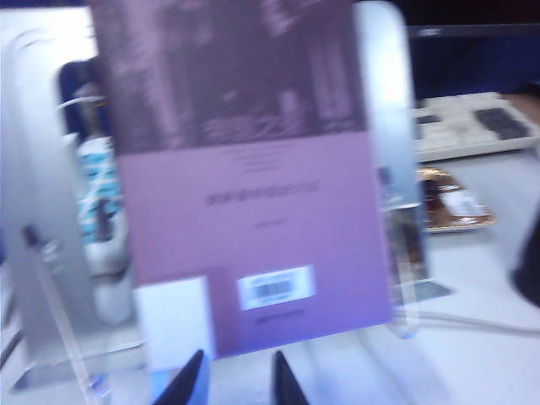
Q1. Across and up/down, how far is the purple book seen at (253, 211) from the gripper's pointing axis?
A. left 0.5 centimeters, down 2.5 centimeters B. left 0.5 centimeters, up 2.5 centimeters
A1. A. left 0.5 centimeters, down 2.5 centimeters

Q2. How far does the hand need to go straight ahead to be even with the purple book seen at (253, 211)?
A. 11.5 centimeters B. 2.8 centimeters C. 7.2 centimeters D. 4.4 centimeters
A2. A. 11.5 centimeters

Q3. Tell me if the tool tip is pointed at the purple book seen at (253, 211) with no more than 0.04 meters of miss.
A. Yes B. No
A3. A. Yes

